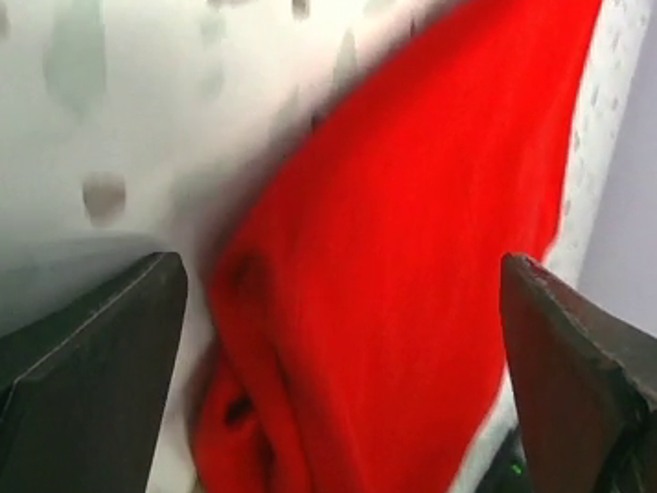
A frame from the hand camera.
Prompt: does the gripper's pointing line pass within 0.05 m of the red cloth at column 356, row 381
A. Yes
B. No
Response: B

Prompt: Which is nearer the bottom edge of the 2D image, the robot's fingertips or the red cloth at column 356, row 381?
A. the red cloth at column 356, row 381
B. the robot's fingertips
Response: A

